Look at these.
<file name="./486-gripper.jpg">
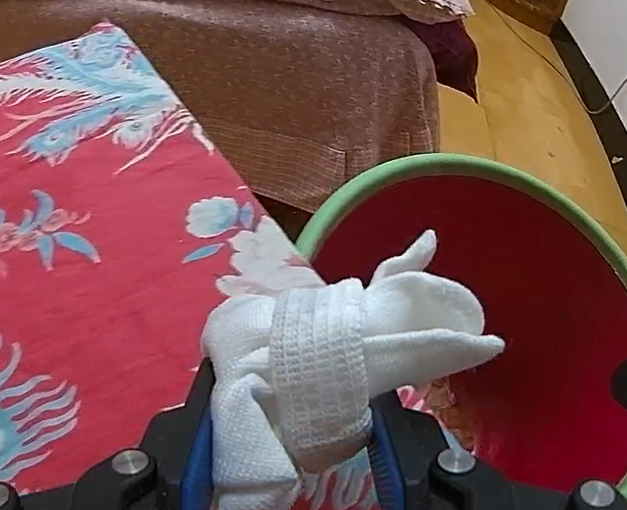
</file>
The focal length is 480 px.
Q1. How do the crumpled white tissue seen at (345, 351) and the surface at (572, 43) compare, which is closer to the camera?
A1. crumpled white tissue seen at (345, 351)

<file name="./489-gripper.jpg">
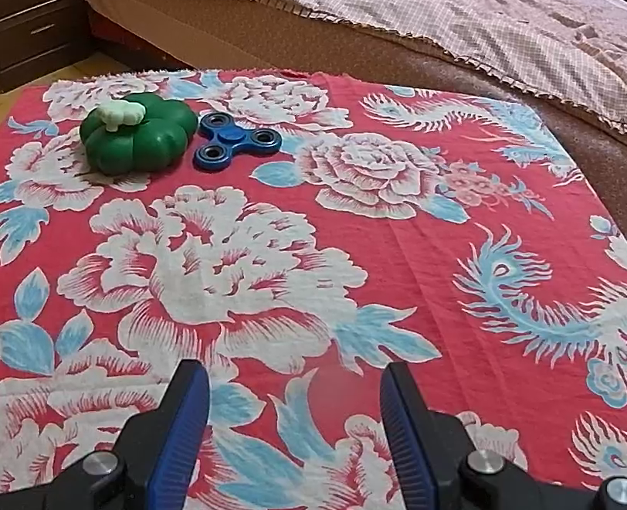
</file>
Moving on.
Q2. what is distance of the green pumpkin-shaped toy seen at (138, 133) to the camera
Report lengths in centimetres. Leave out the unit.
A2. 32.5

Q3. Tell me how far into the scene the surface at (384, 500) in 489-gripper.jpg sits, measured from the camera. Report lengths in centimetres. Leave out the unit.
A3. 20.1

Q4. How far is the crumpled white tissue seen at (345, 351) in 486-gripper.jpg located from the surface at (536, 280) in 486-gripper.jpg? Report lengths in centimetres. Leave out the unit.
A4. 28.6

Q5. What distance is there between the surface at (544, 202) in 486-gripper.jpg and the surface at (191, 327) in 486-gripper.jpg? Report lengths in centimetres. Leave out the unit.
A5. 24.7

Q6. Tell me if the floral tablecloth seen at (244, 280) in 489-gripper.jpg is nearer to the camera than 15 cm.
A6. no

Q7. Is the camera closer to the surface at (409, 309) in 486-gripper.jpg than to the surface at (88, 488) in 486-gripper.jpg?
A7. no

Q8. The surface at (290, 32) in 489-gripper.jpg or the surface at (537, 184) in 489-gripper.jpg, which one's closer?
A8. surface at (537, 184) in 489-gripper.jpg

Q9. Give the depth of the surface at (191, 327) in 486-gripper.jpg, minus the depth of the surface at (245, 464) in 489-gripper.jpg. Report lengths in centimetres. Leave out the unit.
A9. -2.8

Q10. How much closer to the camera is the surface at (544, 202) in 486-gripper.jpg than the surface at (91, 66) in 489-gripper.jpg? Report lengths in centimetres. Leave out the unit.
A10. 123.3

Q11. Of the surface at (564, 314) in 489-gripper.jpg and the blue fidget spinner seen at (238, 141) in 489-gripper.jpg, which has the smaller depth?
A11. surface at (564, 314) in 489-gripper.jpg

